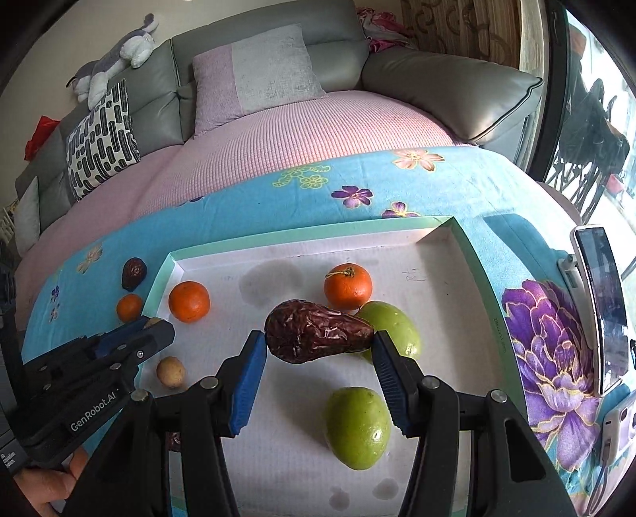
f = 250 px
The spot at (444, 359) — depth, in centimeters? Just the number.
15.0
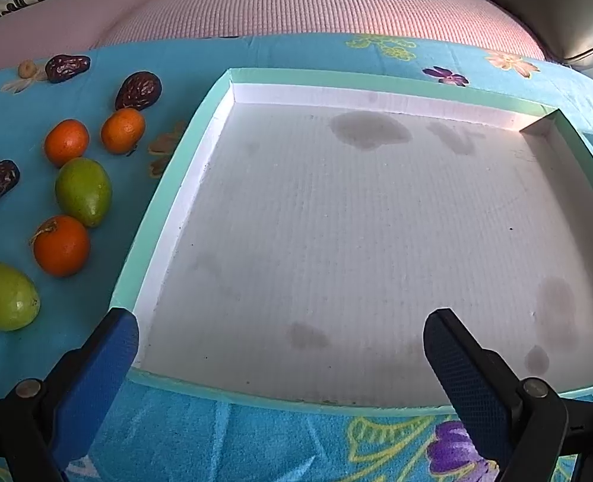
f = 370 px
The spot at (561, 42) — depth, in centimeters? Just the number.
40.5
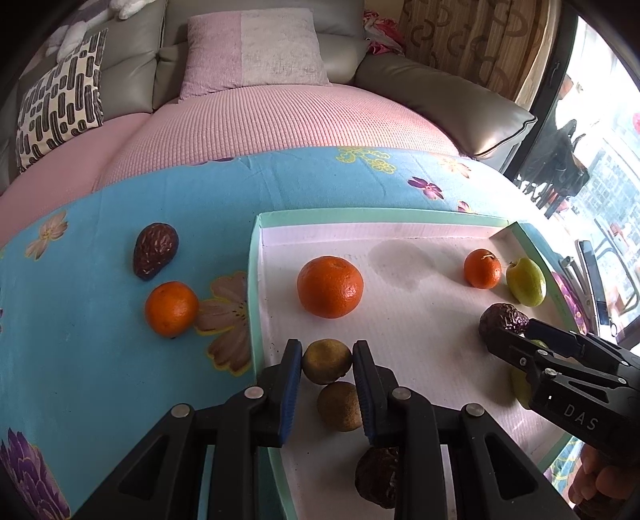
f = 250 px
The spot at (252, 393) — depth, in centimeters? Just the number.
7.5
